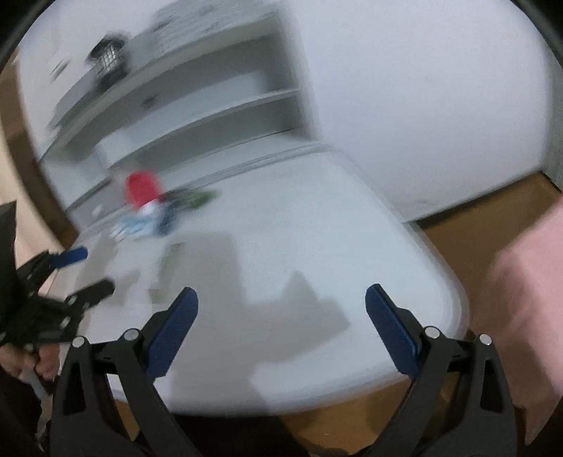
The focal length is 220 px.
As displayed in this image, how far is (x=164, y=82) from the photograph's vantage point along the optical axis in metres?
0.404

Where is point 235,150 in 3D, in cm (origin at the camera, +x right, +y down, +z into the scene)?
(-12.8, -21.8, 54.5)

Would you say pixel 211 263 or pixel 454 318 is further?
pixel 211 263

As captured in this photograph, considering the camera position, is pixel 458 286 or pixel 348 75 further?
pixel 458 286

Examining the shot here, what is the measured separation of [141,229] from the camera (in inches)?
12.78

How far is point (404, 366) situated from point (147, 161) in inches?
27.75

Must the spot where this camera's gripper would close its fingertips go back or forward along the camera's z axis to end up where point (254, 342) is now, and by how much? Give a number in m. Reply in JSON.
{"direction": "forward", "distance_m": 0.039}

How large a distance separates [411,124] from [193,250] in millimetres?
781

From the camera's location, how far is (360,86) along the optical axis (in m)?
0.501

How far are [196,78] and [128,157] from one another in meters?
0.265

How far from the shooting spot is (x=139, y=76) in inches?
12.07

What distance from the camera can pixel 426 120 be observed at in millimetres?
594

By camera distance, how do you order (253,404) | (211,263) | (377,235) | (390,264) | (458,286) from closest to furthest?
(253,404) < (390,264) < (377,235) < (211,263) < (458,286)

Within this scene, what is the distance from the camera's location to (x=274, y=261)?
0.765ft

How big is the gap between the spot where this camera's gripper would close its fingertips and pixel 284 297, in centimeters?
7.3

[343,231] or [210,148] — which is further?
[210,148]

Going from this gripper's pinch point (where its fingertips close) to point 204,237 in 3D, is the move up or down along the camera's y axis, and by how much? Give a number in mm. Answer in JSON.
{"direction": "up", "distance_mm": 27}

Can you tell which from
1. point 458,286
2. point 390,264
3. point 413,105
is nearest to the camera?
point 390,264

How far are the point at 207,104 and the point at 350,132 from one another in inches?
17.01

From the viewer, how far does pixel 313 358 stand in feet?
0.485

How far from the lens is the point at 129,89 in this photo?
0.347 m

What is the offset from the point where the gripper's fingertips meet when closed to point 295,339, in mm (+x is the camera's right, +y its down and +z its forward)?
(9, 55, 34)

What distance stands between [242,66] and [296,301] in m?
0.553

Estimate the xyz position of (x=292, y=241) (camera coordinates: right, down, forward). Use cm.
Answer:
(1.0, 1.3, 24.9)

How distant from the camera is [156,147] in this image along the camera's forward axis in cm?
51.4

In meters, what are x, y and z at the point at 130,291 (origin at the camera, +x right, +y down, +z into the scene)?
(-0.221, 0.089, 0.246)

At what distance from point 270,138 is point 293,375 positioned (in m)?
0.550
